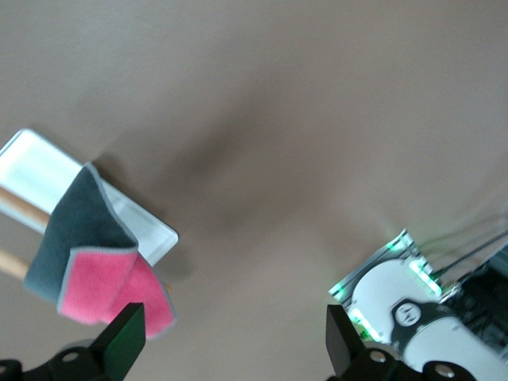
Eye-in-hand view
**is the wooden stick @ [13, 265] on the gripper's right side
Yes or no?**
No.

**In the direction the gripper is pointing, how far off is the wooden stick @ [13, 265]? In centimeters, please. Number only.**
10.2

